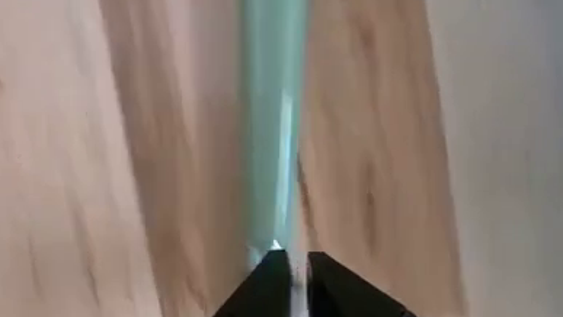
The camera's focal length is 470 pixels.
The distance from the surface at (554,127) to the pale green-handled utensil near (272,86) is 3.3 inches.
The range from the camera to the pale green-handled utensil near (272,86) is 5.1 inches.
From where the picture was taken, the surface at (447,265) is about 5.4 inches away.
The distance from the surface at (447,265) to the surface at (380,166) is 1.4 inches.
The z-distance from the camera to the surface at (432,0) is 5.3 inches.
